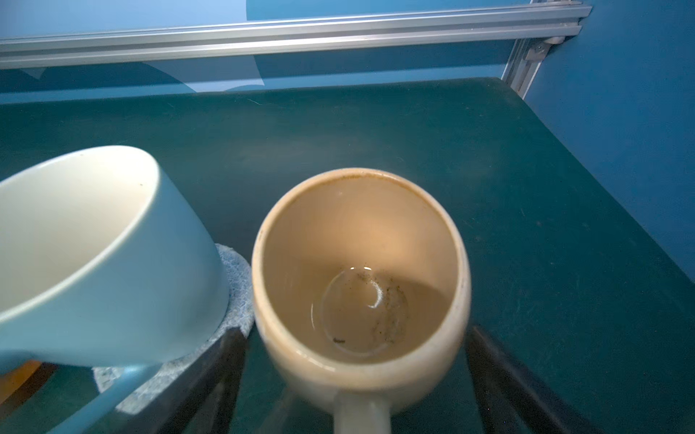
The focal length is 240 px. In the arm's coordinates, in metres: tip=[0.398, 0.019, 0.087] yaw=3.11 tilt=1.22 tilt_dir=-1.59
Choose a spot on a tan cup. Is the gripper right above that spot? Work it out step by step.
Tan cup: at (360, 341)
Where the gripper would land: (350, 378)
Gap right in the image: about 0.007 m
Gap up in the image: about 0.016 m
Image right, in the arm's axes = (cos(yaw), sin(yaw)) = (cos(3.11), sin(3.11)) = (-1.000, 0.032)
Image up, in the arm's axes = (-sin(yaw), cos(yaw)) = (-0.032, -1.000)
Move = gap right * image right + gap up * image up = 0.007 * (-1.000, 0.032) + 0.016 * (-0.032, -1.000) = (-0.008, -0.016) m
Target = tip + move = (0.398, 0.019) + (-0.008, -0.016) = (0.390, 0.003) m
Distance to move = sqrt((-0.008)^2 + (-0.016)^2) = 0.018 m
Lined up (within 0.02 m)? 0.018 < 0.02, so yes
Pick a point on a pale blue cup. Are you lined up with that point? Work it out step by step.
Pale blue cup: at (114, 291)
Where the gripper would land: (350, 378)
Gap right in the image: about -0.086 m
Gap up in the image: about 0.012 m
Image right, in the arm's axes = (cos(yaw), sin(yaw)) = (cos(3.11), sin(3.11)) = (-1.000, 0.032)
Image up, in the arm's axes = (-sin(yaw), cos(yaw)) = (-0.032, -1.000)
Move = gap right * image right + gap up * image up = -0.086 * (-1.000, 0.032) + 0.012 * (-0.032, -1.000) = (0.086, -0.015) m
Target = tip + move = (0.398, 0.019) + (0.086, -0.015) = (0.484, 0.004) m
Distance to move = sqrt(0.086^2 + (-0.015)^2) = 0.087 m
Lined up (within 0.02 m)? 0.087 >= 0.02, so no
